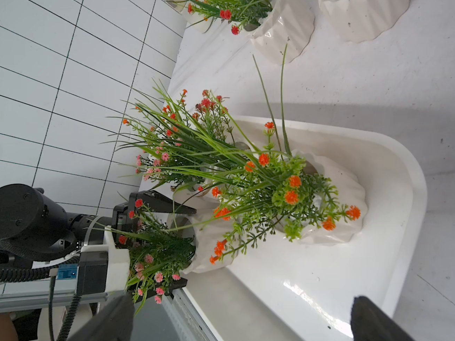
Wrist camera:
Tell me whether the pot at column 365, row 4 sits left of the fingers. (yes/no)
no
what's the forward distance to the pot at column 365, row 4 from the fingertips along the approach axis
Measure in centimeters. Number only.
23.6
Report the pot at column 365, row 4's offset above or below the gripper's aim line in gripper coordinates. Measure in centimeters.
12.8 up
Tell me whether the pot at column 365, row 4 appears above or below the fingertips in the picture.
above
